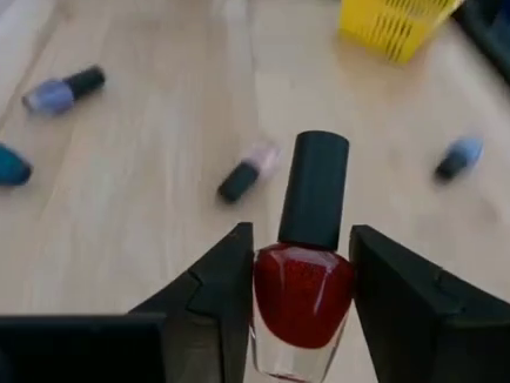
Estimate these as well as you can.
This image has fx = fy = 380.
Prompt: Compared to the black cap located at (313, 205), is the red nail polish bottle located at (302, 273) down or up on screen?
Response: down

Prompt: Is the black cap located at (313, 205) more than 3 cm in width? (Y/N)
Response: N

